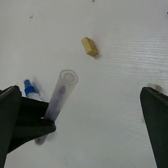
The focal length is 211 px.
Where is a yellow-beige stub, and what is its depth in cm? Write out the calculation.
Pixel: (89, 46)
Edges: (85, 37), (94, 56)
Size in the image = √((94 − 85)² + (56 − 37)²) = 21 px
Physical size ≈ 3.9 cm
Distance from the camera = focal length × physical size / size in the image = 211 × 3.9 / 21 = 39.2 cm
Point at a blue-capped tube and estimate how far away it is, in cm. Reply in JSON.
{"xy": [30, 89], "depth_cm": 44.6}
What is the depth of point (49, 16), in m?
0.50
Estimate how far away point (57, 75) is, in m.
0.43
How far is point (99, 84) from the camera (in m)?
0.36
